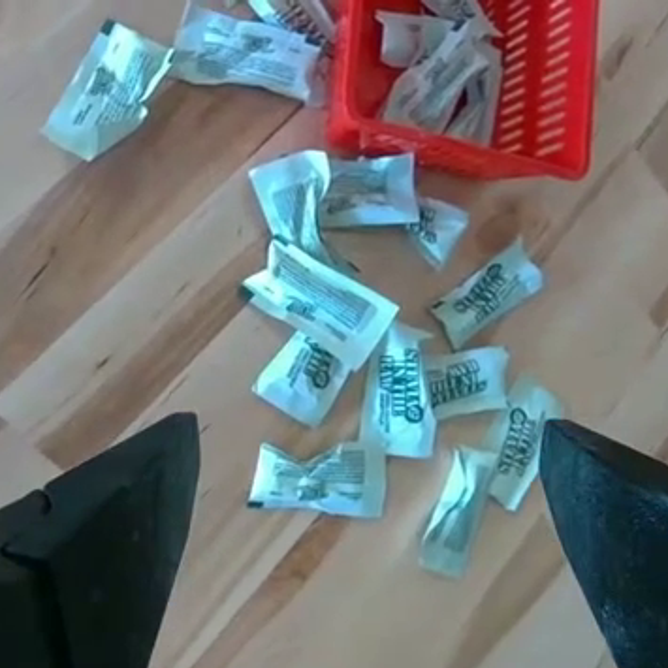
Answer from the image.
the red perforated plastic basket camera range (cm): 27
